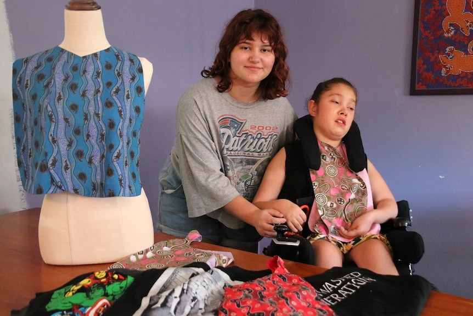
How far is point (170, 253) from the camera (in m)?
1.126
